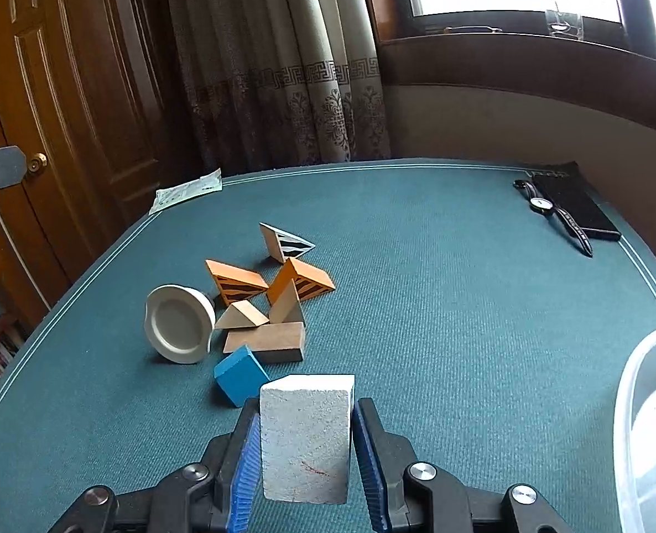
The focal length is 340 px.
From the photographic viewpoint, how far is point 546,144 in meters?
0.493

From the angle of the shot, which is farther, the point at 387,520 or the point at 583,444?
the point at 583,444

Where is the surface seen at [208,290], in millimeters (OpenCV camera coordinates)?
(-122, 23, 333)

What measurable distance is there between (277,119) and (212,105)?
0.719 feet

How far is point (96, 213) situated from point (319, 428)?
1.183 meters

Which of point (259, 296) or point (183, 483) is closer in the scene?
point (183, 483)

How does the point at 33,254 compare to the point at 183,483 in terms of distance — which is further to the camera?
the point at 33,254

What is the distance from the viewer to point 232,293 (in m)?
0.298

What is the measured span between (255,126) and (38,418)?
0.844 metres

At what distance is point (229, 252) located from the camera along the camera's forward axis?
1.278ft

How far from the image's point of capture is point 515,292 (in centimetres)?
25.8

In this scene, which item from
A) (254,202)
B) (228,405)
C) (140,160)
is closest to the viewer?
(228,405)

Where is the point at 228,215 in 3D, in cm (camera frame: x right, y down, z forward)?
(-14.2, -7.6, 47.8)

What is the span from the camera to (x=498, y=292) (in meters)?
0.263

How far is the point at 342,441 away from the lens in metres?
0.097

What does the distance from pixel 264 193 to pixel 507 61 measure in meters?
0.495

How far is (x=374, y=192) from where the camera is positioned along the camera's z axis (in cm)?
45.8

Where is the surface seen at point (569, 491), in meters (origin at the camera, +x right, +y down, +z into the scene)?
(0.138, 0.116, 0.122)

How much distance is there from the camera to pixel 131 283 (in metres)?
0.380

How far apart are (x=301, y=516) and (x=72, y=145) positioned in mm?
1191

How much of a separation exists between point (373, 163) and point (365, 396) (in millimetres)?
438

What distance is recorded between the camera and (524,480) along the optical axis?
136 mm

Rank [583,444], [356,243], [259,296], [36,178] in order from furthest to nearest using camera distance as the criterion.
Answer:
[36,178] → [356,243] → [259,296] → [583,444]
